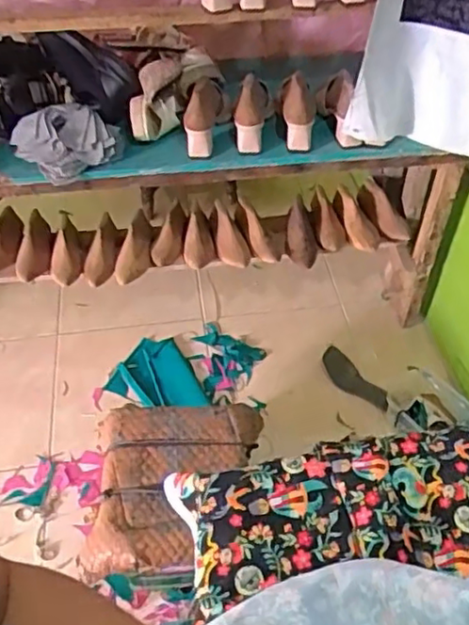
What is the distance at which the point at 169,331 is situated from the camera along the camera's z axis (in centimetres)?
175.8

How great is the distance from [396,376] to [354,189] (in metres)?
0.557

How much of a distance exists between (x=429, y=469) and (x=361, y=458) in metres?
0.075

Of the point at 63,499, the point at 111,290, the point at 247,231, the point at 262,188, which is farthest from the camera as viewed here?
the point at 262,188

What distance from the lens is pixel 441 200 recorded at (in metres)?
1.481

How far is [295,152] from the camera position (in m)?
1.288

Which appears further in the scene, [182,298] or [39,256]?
[182,298]

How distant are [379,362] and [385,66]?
0.807 metres

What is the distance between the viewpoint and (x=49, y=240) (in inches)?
67.60

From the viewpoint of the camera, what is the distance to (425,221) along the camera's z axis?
61.53 inches

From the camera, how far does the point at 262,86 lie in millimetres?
1321

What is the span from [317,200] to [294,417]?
22.82 inches

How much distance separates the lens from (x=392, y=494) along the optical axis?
2.107 feet

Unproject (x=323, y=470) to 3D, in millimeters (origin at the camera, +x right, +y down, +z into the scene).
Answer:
(96, 170, 686)

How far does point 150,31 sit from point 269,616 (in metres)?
1.134

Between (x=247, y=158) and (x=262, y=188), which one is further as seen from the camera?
(x=262, y=188)

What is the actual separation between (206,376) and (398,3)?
981mm

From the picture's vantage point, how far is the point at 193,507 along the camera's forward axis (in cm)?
70.7

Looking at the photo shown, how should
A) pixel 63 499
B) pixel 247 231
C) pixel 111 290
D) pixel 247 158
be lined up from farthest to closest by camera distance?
pixel 111 290 → pixel 247 231 → pixel 63 499 → pixel 247 158

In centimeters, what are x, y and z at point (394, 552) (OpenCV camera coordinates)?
(15.0, 22.7, 59.7)

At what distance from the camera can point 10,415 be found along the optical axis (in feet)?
5.358

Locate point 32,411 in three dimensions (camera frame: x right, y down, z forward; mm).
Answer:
(-513, 252, 1644)

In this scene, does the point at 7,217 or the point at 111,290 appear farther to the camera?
the point at 111,290
